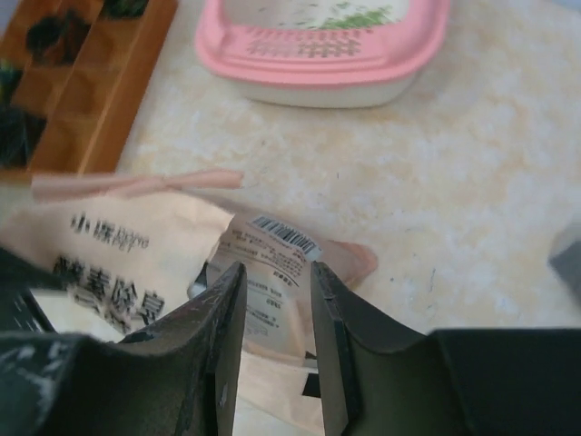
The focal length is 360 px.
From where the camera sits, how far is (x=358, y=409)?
0.069 m

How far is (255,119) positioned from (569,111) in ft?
1.178

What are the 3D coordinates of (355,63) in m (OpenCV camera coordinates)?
(0.065, -0.157, 0.352)

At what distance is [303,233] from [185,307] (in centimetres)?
24.5

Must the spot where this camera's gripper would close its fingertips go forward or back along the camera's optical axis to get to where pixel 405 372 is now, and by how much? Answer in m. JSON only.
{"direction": "back", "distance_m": 0.103}

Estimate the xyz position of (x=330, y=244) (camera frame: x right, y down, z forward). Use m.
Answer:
(0.041, 0.024, 0.365)

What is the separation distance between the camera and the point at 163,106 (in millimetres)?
504

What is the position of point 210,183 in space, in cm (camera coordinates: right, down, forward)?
(-5.8, -2.7, 25.9)

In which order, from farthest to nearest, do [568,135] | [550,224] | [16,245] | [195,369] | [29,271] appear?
1. [568,135]
2. [550,224]
3. [16,245]
4. [29,271]
5. [195,369]

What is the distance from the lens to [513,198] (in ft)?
1.195

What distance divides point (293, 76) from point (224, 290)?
31.3 centimetres

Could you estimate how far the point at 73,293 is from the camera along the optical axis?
0.255 m

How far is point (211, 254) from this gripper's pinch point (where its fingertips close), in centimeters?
11.3

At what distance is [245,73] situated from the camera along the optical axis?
0.384m

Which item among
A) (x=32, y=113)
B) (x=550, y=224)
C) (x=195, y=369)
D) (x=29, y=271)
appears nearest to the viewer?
(x=195, y=369)

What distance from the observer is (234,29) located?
0.398 metres

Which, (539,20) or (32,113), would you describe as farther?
(32,113)

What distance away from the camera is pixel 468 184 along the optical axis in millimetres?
378

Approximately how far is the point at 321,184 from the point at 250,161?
0.097 m

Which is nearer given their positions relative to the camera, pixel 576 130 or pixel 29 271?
pixel 29 271

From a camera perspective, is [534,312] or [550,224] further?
[550,224]

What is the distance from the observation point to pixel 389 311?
352mm

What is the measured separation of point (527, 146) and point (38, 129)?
1.962 ft

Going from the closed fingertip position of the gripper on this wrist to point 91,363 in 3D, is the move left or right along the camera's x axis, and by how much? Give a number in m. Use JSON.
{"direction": "left", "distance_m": 0.017}

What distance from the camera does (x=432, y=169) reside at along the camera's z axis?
15.46 inches

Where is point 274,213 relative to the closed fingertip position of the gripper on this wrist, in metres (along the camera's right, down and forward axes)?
(-0.015, -0.029, 0.264)

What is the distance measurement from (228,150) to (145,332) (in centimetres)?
39.8
